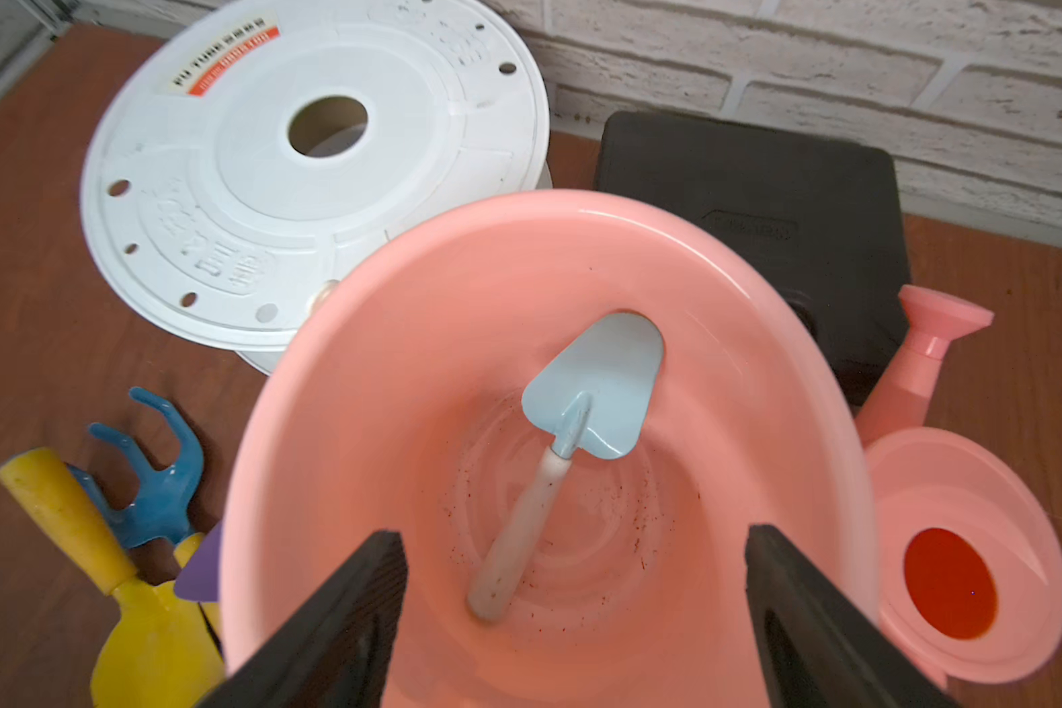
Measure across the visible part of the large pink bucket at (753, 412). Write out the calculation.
Actual size ≈ 21.7 cm
Edge pixels: (241, 448), (860, 448)
Size in the image = 860 − 241 = 619 px
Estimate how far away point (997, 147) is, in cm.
37.2
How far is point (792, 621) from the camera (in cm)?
7.7
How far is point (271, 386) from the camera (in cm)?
16.6
